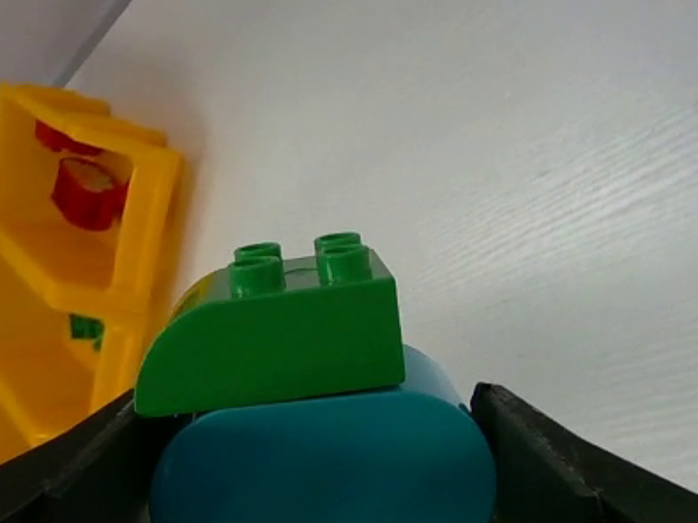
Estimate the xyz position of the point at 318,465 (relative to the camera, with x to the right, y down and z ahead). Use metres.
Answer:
(-0.005, 0.035, 0.119)

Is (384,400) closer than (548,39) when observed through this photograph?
Yes

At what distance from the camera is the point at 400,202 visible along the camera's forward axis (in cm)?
36.5

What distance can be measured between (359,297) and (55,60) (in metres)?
0.610

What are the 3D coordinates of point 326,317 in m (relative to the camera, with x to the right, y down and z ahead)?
(-0.004, 0.009, 0.116)

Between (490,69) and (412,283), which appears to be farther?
(412,283)

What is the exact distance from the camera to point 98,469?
99 millimetres

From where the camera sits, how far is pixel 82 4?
0.573m

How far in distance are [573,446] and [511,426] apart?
0.014 m

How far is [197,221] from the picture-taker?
1.602 ft

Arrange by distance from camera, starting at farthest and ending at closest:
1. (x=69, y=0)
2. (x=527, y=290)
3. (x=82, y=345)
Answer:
(x=82, y=345), (x=69, y=0), (x=527, y=290)

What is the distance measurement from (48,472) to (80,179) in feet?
1.565

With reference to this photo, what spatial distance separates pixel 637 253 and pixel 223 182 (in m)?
0.274

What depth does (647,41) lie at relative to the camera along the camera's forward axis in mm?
279

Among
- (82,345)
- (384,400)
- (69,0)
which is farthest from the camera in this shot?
(82,345)

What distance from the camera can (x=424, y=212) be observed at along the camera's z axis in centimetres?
35.4

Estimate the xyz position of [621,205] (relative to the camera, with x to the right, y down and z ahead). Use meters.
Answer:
(0.110, -0.022, 0.287)

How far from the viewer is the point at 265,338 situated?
0.381 feet

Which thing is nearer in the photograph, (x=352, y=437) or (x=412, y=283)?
(x=352, y=437)

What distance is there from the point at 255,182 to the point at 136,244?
100 mm

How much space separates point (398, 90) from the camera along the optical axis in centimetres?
36.3

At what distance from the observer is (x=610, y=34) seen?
288 mm
